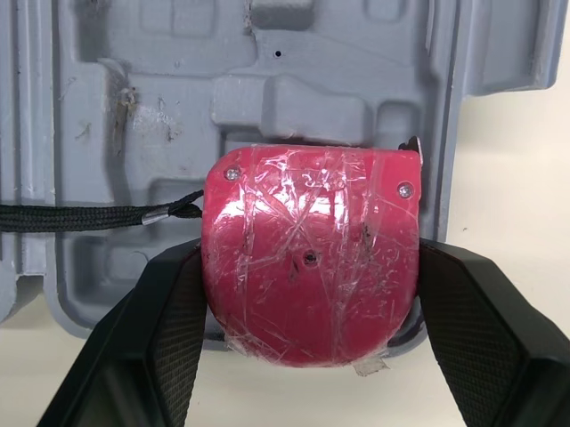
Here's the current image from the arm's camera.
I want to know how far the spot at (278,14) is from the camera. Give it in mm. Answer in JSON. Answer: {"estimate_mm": 105}
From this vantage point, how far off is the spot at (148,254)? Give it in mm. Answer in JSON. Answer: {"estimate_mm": 119}
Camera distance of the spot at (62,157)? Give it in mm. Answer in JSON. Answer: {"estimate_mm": 106}
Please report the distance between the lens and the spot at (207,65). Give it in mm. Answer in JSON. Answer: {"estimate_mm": 112}
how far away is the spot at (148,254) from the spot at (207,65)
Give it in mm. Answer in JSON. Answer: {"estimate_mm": 66}
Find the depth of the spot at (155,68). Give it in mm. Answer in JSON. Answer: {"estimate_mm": 111}
